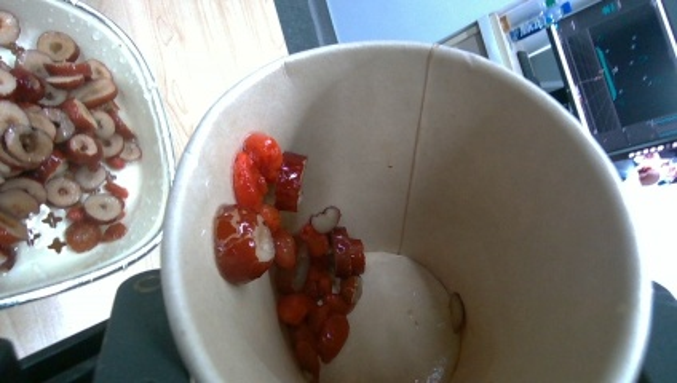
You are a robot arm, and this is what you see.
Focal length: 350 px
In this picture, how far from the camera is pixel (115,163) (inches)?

7.5

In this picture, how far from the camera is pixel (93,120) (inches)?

6.9

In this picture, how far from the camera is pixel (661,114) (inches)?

48.5

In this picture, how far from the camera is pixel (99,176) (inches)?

7.1

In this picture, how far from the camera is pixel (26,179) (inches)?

5.9

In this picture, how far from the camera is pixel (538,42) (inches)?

54.5

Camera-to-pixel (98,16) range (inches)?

7.1

